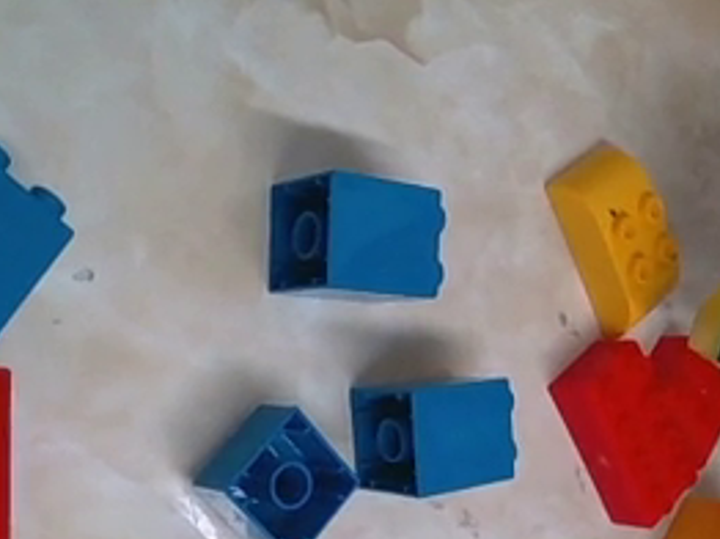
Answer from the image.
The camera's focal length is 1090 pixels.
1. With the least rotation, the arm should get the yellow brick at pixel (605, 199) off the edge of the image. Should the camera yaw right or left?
Left.
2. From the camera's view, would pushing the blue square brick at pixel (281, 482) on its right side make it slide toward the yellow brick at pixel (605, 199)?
No.
